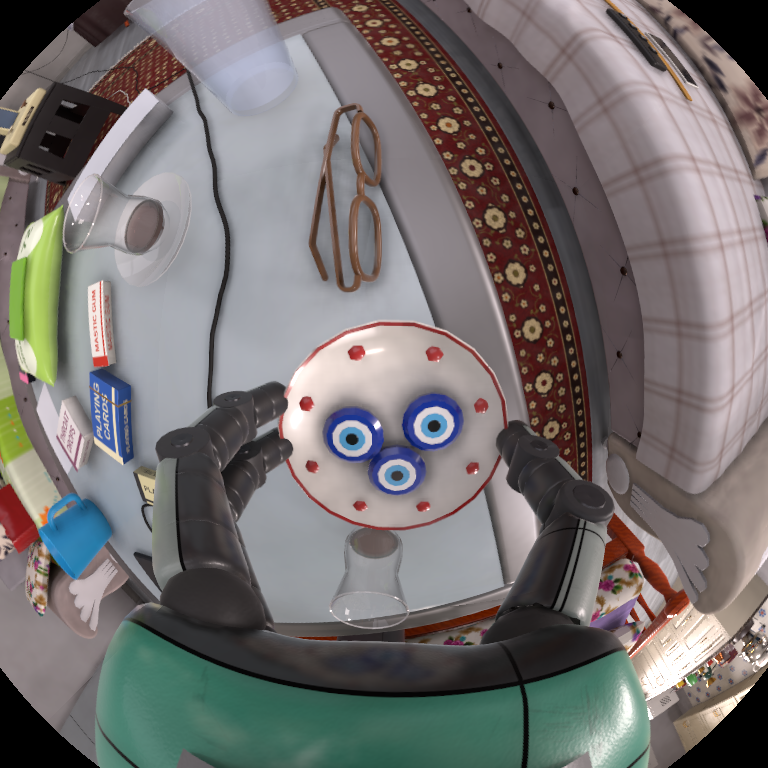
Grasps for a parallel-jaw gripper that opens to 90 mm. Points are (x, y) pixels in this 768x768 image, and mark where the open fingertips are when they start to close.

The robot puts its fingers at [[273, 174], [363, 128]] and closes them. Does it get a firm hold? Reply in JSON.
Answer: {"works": false, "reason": "finger_hits_object"}

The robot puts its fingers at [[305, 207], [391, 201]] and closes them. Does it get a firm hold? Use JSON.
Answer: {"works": true}

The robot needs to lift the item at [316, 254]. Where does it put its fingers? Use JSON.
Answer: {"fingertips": [[304, 202], [395, 197]]}

